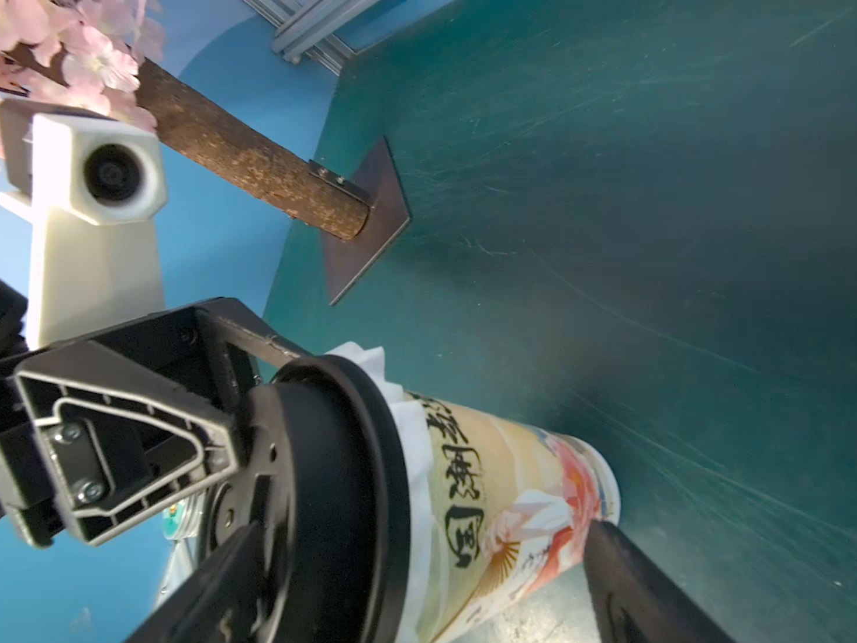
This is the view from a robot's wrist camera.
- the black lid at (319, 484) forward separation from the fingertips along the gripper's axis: 0.6 cm
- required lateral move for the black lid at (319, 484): Left
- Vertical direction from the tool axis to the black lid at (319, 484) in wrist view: Up
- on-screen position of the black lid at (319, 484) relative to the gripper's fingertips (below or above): Above
